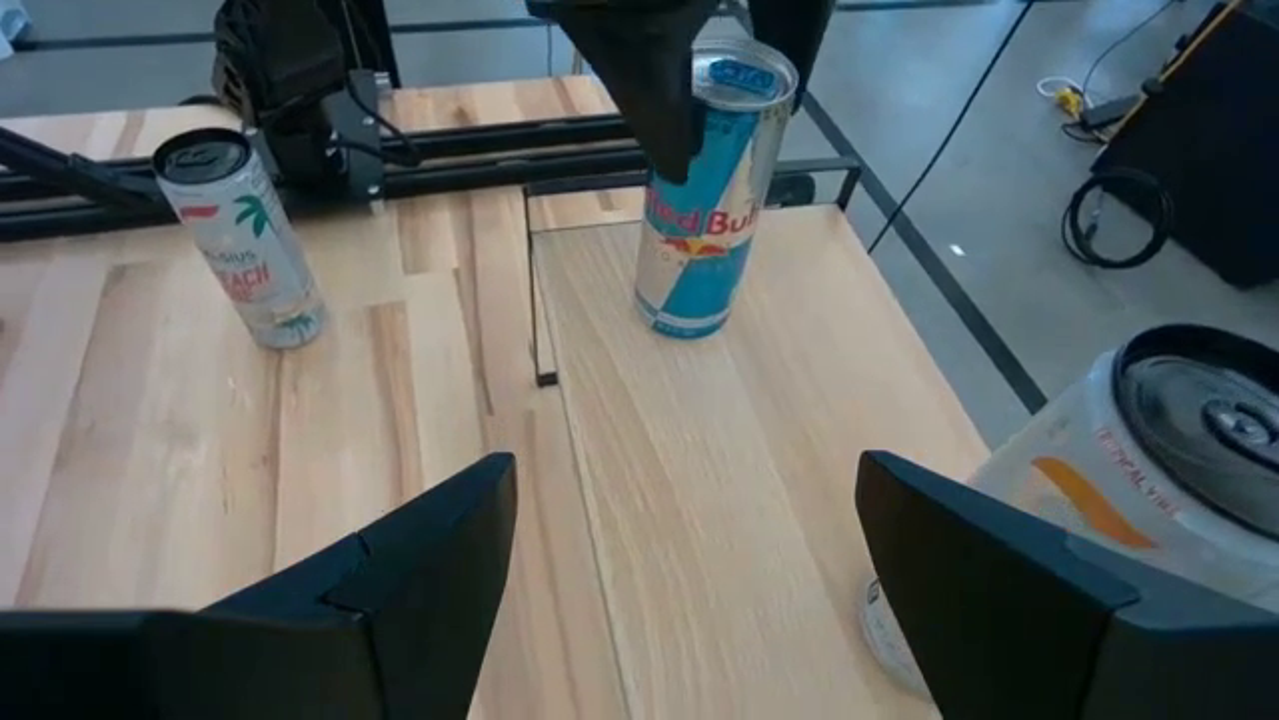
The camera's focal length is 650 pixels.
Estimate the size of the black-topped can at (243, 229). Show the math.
Physical span ≈ 15.6 cm
Edges: (185, 132), (308, 338)
Span in the image = √((308 - 185)² + (338 - 132)²) = 240 px
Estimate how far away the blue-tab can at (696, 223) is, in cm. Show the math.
Physical span ≈ 13.7 cm
Edges: (664, 332), (751, 41)
Span in the image = √((751 - 664)² + (332 - 41)²) = 304 px
Depth = focal length × physical span / span in the image = 650 × 13.7 / 304 = 29.3 cm
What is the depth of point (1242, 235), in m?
1.855
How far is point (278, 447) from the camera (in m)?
0.444
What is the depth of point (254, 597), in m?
0.062
